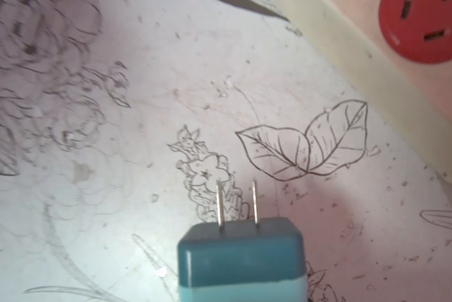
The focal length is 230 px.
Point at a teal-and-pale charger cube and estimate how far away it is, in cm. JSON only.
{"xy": [243, 300], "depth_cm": 7.1}
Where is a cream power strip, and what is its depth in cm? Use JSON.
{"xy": [440, 67], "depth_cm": 8.6}
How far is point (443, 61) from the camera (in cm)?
8.5
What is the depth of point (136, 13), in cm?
13.1
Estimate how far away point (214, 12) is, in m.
0.126
